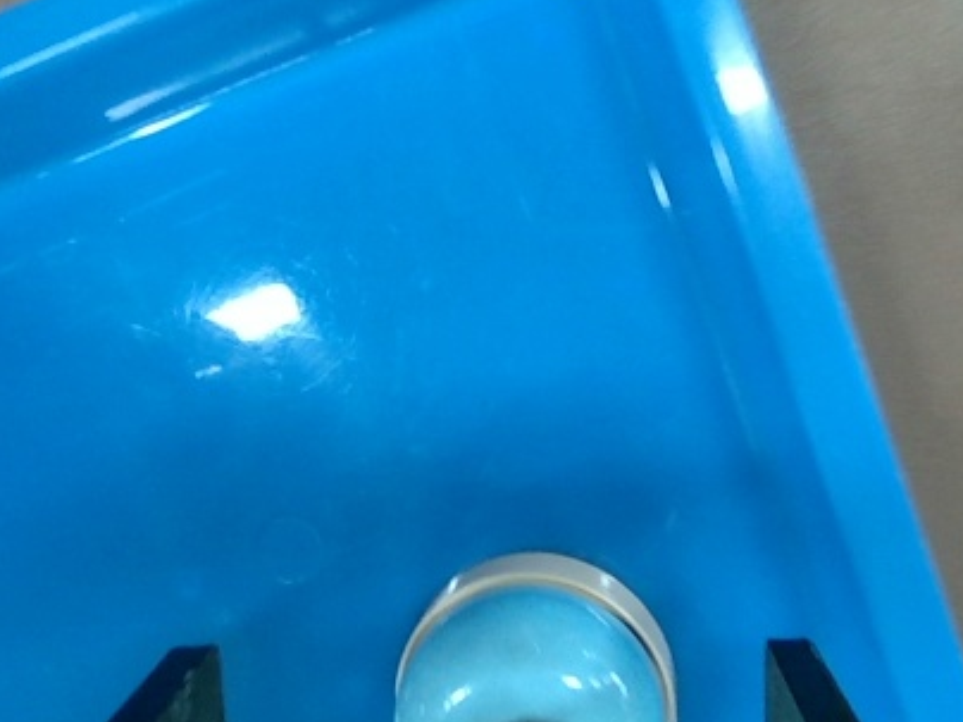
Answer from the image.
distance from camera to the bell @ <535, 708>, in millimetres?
around 177 mm
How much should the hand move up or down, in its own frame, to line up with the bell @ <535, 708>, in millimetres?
16 mm down
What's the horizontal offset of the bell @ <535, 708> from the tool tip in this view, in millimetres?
7 mm to the right
